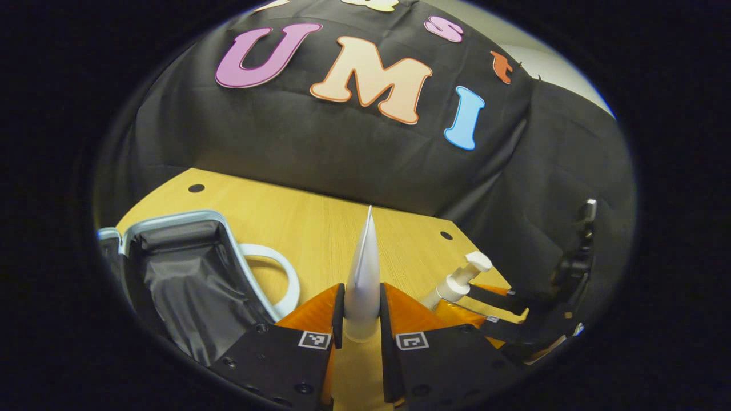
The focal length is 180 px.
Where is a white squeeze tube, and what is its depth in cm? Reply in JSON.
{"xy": [361, 304], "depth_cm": 10.1}
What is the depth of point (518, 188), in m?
0.58
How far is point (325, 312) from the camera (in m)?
0.09
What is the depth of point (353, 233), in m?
0.45
